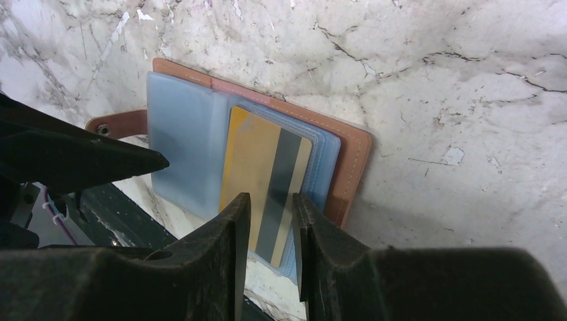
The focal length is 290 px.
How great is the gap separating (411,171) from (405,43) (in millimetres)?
53

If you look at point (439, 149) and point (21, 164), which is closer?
point (439, 149)

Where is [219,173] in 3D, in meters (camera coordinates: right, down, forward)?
(-0.043, 0.007, 0.188)

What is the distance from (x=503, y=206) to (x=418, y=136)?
4.1 cm

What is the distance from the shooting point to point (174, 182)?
210 mm

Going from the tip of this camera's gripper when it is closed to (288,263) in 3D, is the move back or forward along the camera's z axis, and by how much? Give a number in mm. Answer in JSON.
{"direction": "forward", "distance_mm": 21}

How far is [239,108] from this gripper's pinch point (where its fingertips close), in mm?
52

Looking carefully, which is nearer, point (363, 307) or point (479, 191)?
point (363, 307)

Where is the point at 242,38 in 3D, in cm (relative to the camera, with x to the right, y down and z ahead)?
(-2.3, -6.7, 15.7)

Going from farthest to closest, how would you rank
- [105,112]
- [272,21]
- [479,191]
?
[105,112] → [272,21] → [479,191]

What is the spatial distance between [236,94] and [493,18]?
0.399 feet

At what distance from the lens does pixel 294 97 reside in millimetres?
149

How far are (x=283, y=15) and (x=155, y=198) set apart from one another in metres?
0.199

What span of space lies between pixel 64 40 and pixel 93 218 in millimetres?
210

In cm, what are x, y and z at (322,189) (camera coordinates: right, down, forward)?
(1.8, 1.3, 14.2)

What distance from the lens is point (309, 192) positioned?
0.147 meters

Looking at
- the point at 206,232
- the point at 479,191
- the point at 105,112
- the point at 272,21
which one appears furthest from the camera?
the point at 105,112

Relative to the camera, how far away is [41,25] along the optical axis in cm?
29.6

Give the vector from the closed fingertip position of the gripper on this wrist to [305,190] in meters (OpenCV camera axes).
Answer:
(0.017, -0.004, -0.001)

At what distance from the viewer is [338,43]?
0.128 metres

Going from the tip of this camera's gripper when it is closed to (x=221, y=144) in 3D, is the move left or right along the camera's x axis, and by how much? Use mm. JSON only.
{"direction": "left", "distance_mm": 33}

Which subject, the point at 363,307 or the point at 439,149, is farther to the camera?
the point at 439,149

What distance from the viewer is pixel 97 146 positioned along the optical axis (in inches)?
6.04

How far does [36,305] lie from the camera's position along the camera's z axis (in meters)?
0.030

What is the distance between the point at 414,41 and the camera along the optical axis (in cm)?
11.1

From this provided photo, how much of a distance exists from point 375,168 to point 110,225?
0.333 meters

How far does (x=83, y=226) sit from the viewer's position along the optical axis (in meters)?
0.397
